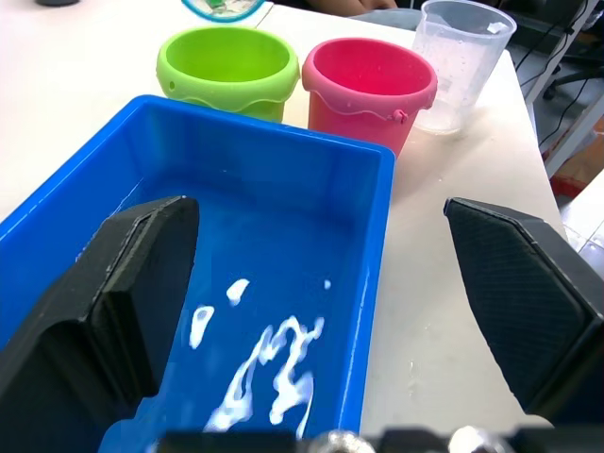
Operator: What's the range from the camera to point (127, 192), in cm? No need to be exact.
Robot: 27 centimetres or so.
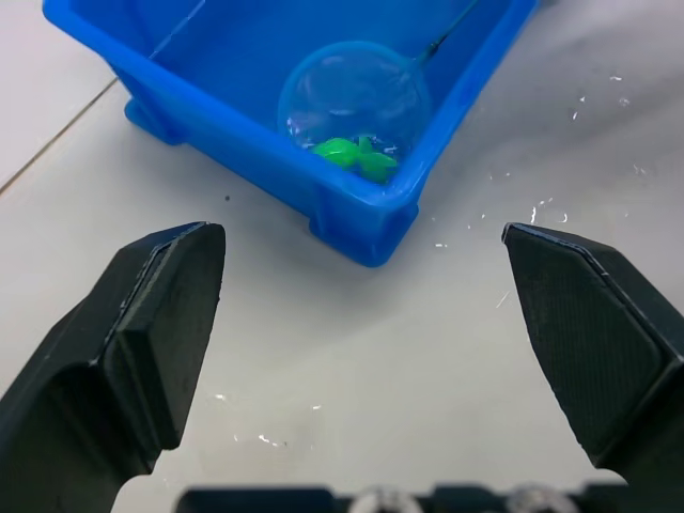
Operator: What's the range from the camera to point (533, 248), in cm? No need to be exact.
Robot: 8 centimetres or so.
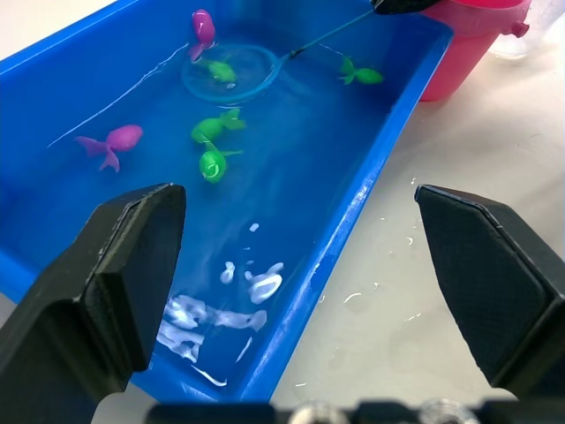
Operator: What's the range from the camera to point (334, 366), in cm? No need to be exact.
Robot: 19 centimetres or so.
